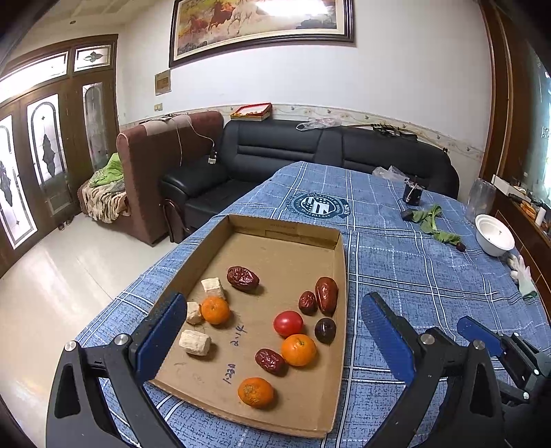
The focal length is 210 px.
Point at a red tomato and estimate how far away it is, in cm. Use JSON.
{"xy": [288, 322], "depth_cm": 20.9}
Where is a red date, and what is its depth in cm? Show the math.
Position in the image: (240, 277)
Opposite edges: (227, 271), (256, 286)
Apparent size = √((256 - 227)² + (286 - 271)²) = 33 px
Physical size ≈ 4.3 cm
Depth = focal length × physical size / apparent size = 210 × 4.3 / 33 = 27.4 cm
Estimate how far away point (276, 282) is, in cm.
29.1
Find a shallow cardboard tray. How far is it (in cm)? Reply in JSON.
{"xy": [289, 255], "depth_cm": 33.9}
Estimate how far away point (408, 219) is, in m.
0.448
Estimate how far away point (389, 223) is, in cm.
42.7
